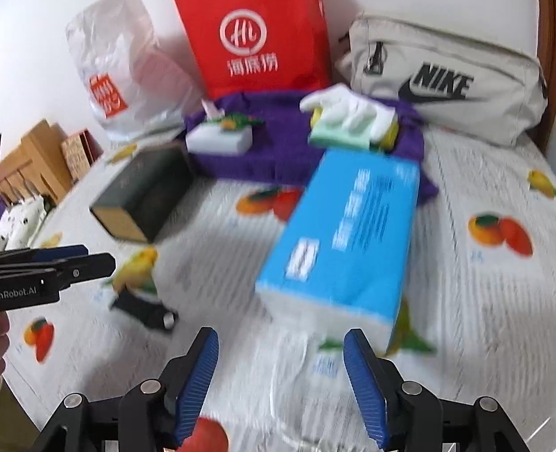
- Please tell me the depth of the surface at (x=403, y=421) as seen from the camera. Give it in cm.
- 5.6 centimeters.
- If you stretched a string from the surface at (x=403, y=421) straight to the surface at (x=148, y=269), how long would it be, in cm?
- 27.3 centimeters.
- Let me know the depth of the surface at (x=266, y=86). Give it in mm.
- 453 millimeters.
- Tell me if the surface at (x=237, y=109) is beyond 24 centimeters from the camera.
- Yes.
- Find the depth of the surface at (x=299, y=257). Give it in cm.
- 17.0 centimeters.
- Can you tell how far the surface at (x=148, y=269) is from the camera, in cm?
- 26.7 centimeters.
